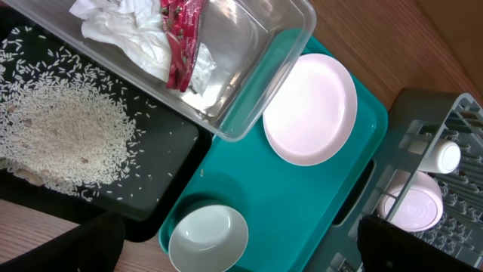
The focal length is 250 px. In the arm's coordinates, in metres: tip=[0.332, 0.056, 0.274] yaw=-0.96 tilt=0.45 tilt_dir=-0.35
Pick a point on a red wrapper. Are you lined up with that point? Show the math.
Red wrapper: pixel (182, 11)
Spot straight below the gripper: (170, 122)
Gap right in the image ≈ 0.014 m
Gap up in the image ≈ 0.137 m
Image right, in the arm's axes = (cos(yaw), sin(yaw)) = (cos(-0.96), sin(-0.96)) = (0.574, -0.819)
Image up, in the arm's axes = (-sin(yaw), cos(yaw)) = (0.819, 0.574)
Move = gap right × image right + gap up × image up = 0.014 × (0.574, -0.819) + 0.137 × (0.819, 0.574) = (0.120, 0.067) m
Target = tip + move = (0.332, 0.056) + (0.120, 0.067) = (0.452, 0.123) m
Length of the move = √(0.120² + 0.067²) = 0.137 m
Lined up (within 0.02 m)? 0.137 ≥ 0.02, so no
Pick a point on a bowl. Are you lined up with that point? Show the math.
Bowl: pixel (208, 241)
Spot straight below the gripper: (170, 122)
Gap right in the image ≈ 0.052 m
Gap up in the image ≈ -0.203 m
Image right, in the arm's axes = (cos(yaw), sin(yaw)) = (cos(-0.96), sin(-0.96)) = (0.574, -0.819)
Image up, in the arm's axes = (-sin(yaw), cos(yaw)) = (0.819, 0.574)
Move = gap right × image right + gap up × image up = 0.052 × (0.574, -0.819) + (-0.203) × (0.819, 0.574) = (-0.136, -0.159) m
Target = tip + move = (0.332, 0.056) + (-0.136, -0.159) = (0.196, -0.103) m
Length of the move = √((-0.136)² + (-0.159)²) = 0.209 m
Lined up (within 0.02 m)? 0.209 ≥ 0.02, so no
